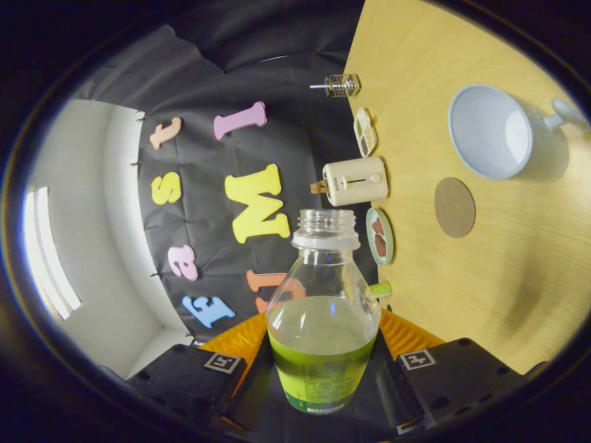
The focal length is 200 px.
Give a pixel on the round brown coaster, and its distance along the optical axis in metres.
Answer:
(454,207), 0.266 metres

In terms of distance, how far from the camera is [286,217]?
870mm

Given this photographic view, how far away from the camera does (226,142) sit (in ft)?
2.791

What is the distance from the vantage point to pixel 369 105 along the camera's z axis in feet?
1.696

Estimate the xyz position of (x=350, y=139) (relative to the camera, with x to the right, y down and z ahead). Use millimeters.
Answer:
(219, -399, 743)

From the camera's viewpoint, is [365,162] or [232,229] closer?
[365,162]

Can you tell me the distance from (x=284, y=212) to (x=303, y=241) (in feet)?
2.524

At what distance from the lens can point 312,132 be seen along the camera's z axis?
76.7 centimetres

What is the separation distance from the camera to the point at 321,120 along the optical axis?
0.747 metres

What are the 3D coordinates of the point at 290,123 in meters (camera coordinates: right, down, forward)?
(-0.038, -0.491, 0.775)

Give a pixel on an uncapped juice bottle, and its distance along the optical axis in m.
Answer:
(322, 320), 0.086 m

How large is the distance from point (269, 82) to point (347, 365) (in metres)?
1.112

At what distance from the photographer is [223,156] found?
2.851 ft

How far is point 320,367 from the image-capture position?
0.078 metres

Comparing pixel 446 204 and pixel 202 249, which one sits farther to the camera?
pixel 202 249

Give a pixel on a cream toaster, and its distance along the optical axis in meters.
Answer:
[356,181], 0.524 meters

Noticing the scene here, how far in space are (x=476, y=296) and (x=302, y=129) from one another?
0.876 meters

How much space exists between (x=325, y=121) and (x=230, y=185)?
545 millimetres

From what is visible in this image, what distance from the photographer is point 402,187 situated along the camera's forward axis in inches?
18.59

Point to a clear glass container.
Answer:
(342, 85)

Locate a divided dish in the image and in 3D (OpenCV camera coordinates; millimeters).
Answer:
(364, 131), at (215, -339, 557)

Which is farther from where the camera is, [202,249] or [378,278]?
[202,249]

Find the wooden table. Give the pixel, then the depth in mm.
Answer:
(478, 295), 194 mm
